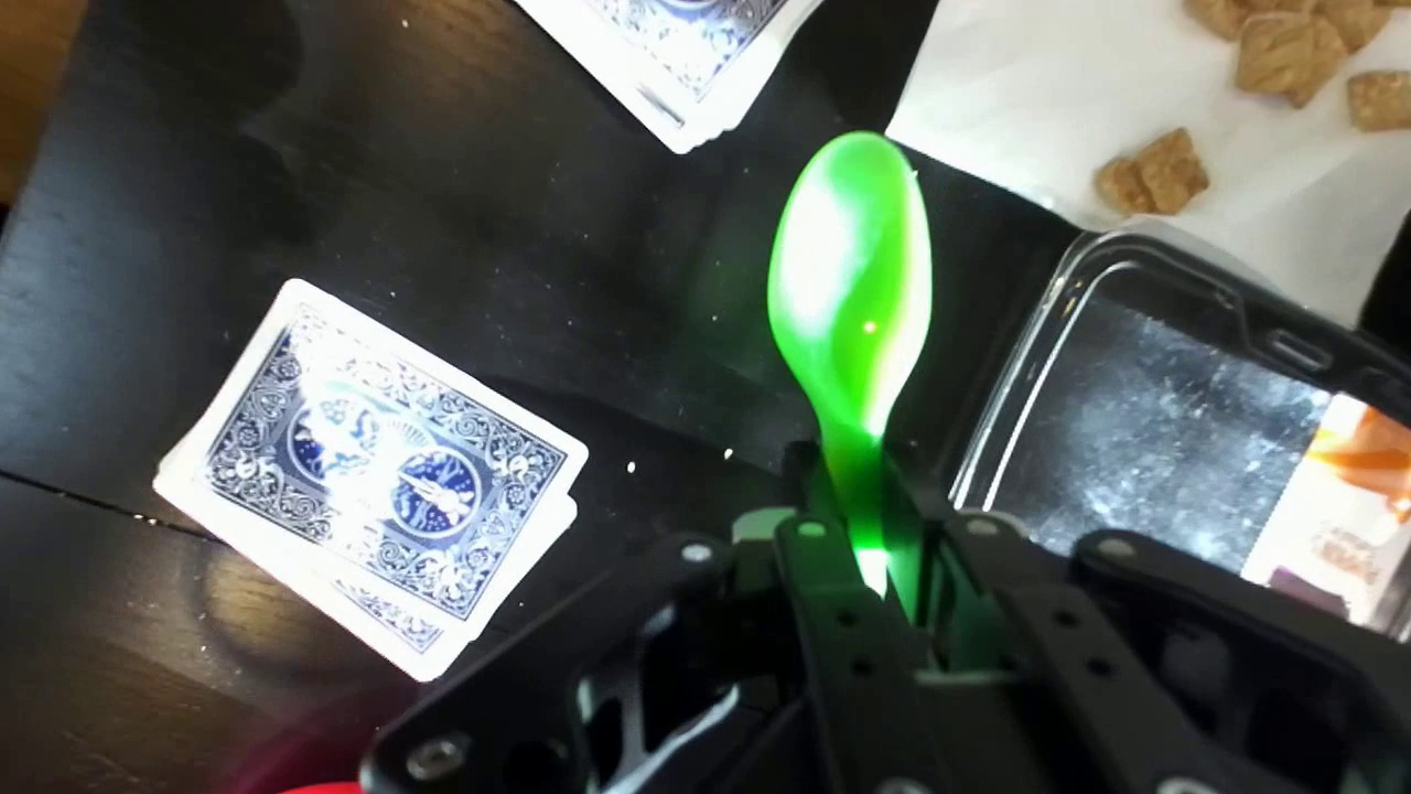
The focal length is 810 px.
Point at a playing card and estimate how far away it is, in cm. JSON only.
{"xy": [359, 467], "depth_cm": 21.7}
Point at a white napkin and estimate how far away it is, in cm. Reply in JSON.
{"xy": [1051, 84], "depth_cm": 23.2}
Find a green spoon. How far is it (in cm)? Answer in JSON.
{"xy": [850, 268], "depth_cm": 15.0}
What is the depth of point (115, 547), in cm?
21.1
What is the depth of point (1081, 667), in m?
0.089
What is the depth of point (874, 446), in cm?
15.6
